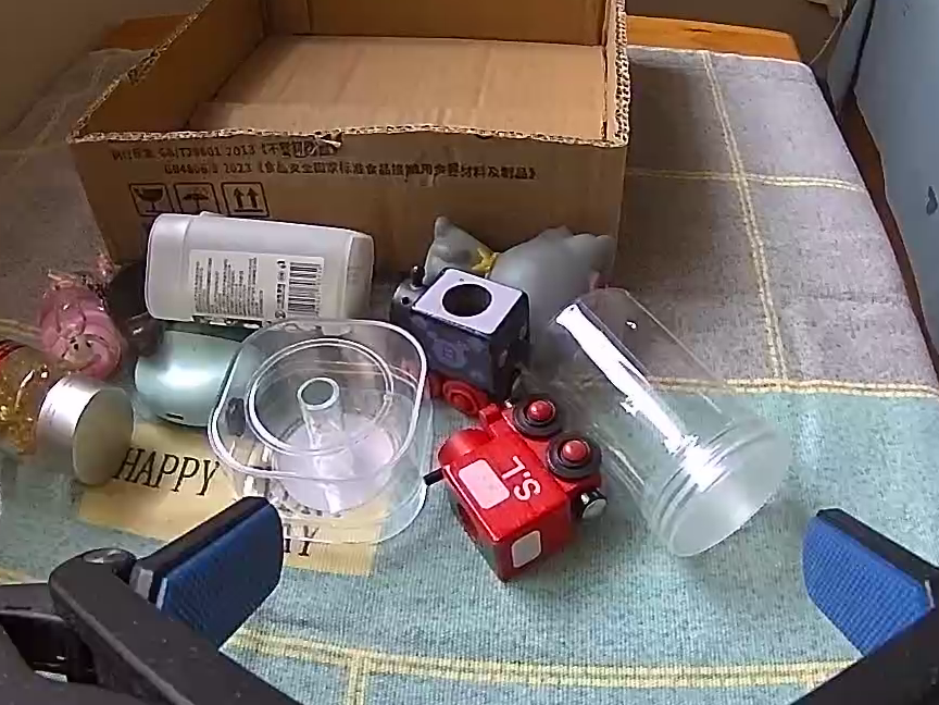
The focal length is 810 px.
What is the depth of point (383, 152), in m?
0.323
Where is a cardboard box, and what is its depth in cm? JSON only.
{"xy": [383, 95], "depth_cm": 47.1}
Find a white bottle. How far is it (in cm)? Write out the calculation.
Position in the image: (213, 267)
Edge pixels: (256, 324), (261, 220)
Size in the image = √((261 - 256)² + (324 - 220)²) = 104 px
Real size ≈ 4.0 cm
Distance from the camera = focal length × real size / size in the image = 810 × 4.0 / 104 = 31.2 cm
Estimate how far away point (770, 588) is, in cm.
26.5
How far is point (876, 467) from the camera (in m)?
0.303
